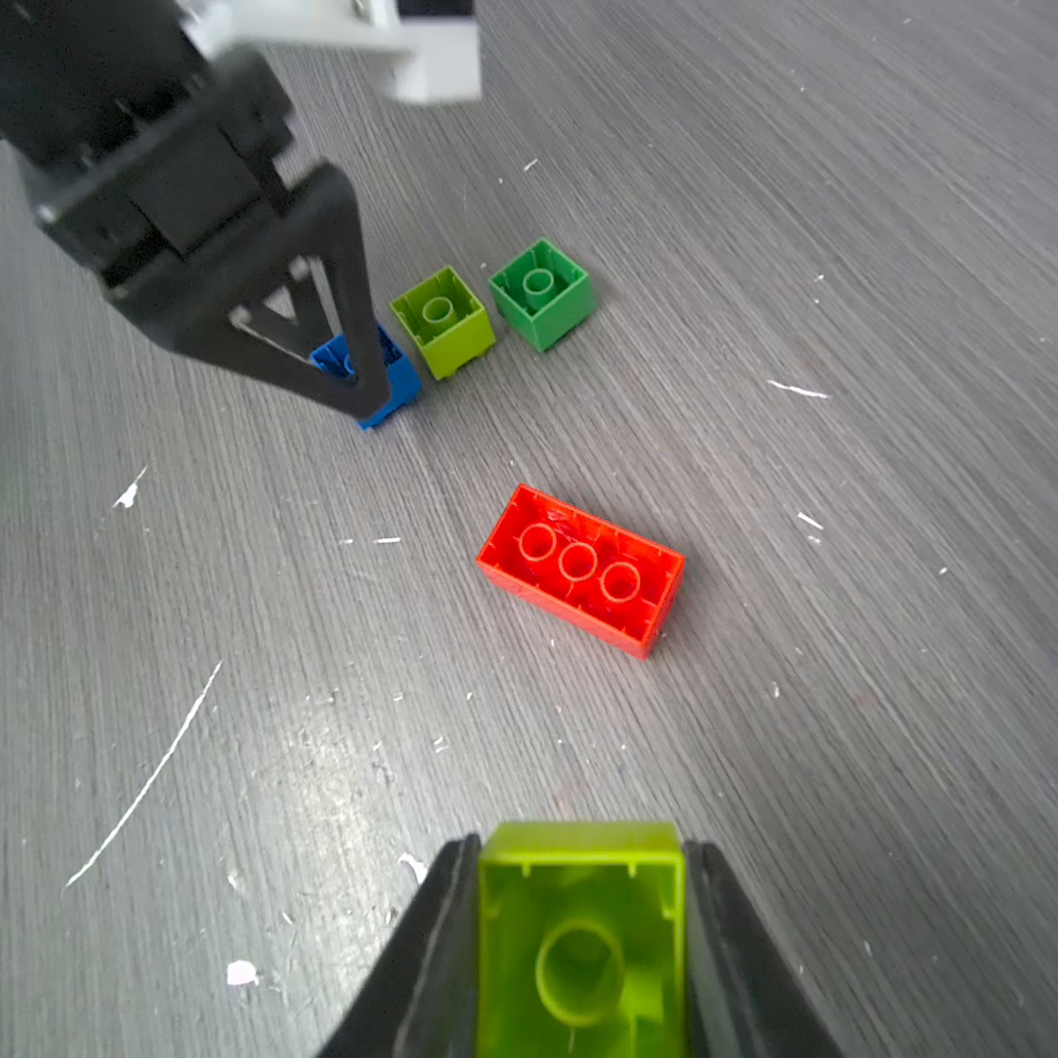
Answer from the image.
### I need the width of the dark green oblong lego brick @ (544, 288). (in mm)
37 mm or so.

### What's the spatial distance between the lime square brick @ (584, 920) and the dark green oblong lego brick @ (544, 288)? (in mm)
Around 232 mm, point to point.

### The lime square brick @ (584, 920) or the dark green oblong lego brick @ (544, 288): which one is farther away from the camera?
The more distant is the dark green oblong lego brick.

